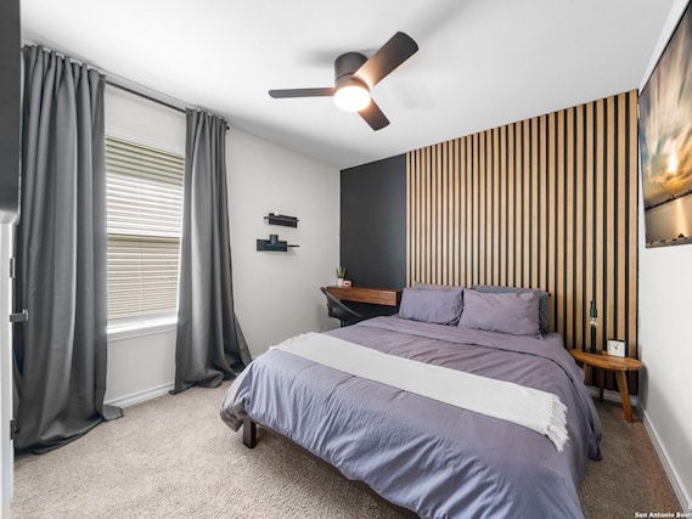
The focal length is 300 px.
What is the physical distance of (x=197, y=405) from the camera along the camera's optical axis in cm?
245

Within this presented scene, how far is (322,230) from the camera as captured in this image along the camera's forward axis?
4263 mm

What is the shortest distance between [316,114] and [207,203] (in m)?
1.32

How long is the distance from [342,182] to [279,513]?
3.90 meters

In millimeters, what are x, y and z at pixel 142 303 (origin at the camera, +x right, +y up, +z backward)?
(-1759, -380, -2609)

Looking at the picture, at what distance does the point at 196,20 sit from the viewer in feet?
5.71

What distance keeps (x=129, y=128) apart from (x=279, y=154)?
152cm

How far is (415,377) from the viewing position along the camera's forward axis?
5.11ft

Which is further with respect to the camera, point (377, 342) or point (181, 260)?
point (181, 260)

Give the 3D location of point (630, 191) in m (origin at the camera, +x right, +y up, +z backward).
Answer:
(2.32, 0.55, -2.39)

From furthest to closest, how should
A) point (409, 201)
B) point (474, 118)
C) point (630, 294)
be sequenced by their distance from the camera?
1. point (409, 201)
2. point (474, 118)
3. point (630, 294)

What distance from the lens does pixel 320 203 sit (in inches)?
166

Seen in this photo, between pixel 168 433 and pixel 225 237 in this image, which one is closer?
pixel 168 433

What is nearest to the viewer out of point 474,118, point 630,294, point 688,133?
point 688,133

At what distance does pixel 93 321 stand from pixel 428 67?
301cm

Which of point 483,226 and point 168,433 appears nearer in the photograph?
point 168,433

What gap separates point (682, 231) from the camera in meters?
1.27

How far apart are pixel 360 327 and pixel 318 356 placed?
0.84 m

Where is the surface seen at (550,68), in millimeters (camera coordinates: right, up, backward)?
(1460, 1362, -2103)

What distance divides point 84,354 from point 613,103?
14.8ft

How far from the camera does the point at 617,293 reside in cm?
246

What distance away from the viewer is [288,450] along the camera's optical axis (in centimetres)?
189

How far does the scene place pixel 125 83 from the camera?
2.38 m
